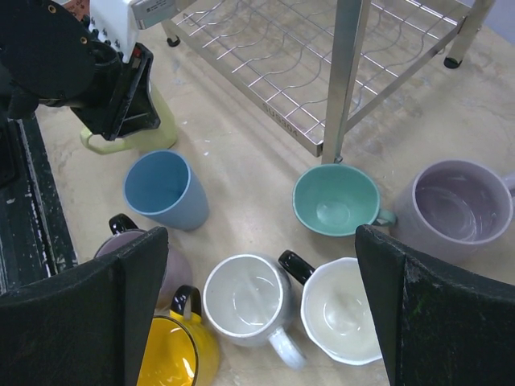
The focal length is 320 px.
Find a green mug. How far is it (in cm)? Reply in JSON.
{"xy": [336, 199], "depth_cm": 40.1}
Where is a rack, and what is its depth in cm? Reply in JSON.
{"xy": [317, 62], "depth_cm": 50.2}
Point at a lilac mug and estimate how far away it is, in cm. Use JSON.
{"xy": [125, 231], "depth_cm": 34.7}
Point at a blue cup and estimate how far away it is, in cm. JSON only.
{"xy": [163, 190], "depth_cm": 41.1}
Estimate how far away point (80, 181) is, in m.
0.49
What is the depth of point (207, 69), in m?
0.53
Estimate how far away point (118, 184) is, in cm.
47.5
